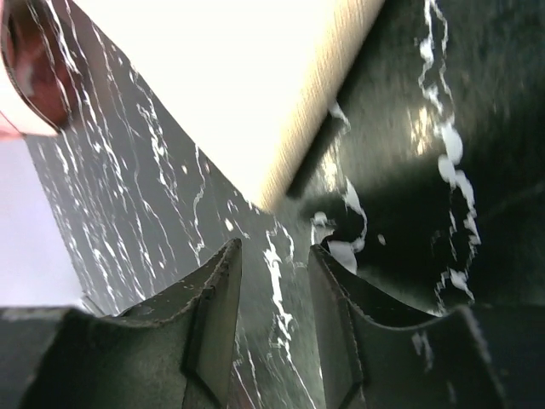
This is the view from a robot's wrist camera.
distance camera to the spot at pixel (529,68):
0.078 m.
more distant: the spot at pixel (397,313) or the spot at pixel (345,62):
The spot at pixel (345,62).
camera depth of the spot at pixel (504,298):
0.100 m.
estimated depth of the spot at pixel (65,54):
0.300 m.
the spot at pixel (72,227)–the spot at pixel (529,68) distance:
0.620 m.
